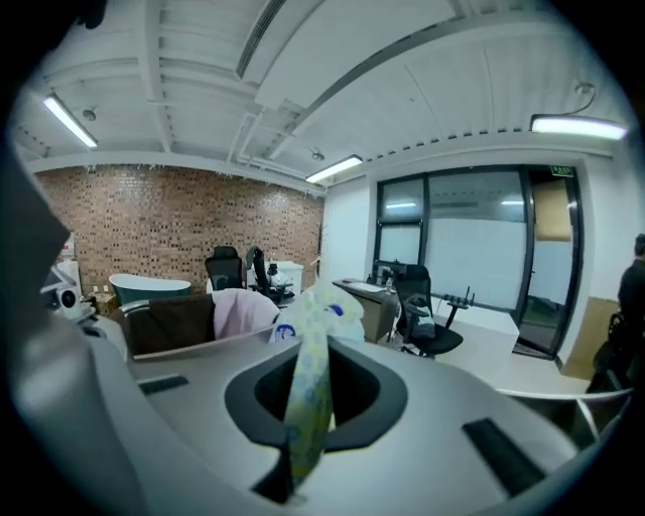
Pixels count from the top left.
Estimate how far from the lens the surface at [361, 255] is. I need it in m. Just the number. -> 2.87
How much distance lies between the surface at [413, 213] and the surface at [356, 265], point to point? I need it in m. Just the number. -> 1.44
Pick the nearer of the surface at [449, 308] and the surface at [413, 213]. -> surface at [449, 308]
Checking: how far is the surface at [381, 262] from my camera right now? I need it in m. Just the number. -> 2.75
